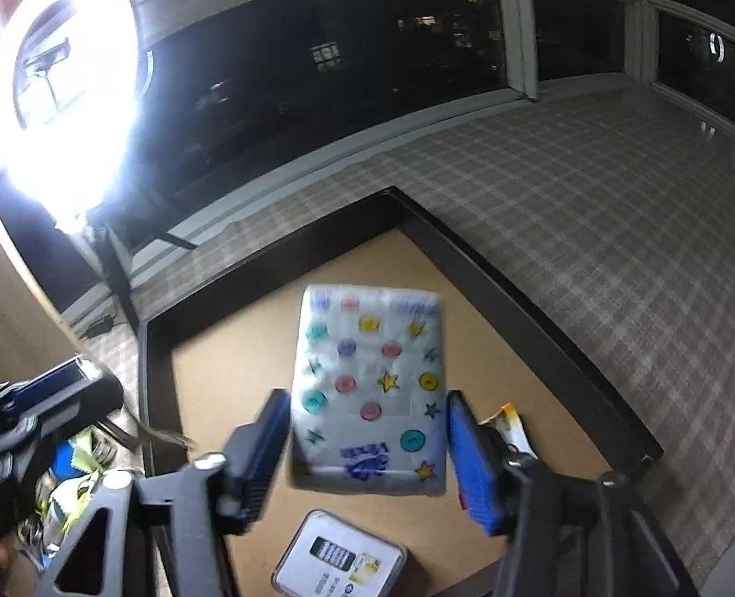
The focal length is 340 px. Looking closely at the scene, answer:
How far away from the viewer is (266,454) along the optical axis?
3.19 inches

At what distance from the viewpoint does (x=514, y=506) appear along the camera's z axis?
0.200 ft

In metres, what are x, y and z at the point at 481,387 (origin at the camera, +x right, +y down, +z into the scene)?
(0.087, 0.067, 0.237)

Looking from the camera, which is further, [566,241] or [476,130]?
[476,130]

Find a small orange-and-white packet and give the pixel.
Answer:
(507,425)

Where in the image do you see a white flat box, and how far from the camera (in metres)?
(338, 567), 0.153 metres

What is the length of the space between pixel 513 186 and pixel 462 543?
1.313 ft

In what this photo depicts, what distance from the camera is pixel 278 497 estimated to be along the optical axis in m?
0.213

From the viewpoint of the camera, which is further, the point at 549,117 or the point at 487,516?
the point at 549,117

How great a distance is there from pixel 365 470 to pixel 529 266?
0.275m

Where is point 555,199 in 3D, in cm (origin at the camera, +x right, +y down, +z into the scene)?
(23.6, -12.5, 36.0)

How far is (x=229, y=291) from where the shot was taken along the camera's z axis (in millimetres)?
335

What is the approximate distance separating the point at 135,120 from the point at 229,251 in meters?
0.262

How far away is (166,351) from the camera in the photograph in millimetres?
319

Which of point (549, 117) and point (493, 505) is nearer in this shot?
point (493, 505)

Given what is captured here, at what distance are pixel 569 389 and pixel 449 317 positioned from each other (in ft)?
0.398

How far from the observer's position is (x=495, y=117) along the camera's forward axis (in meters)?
0.543

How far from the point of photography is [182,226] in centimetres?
48.5

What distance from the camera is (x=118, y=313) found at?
413 millimetres
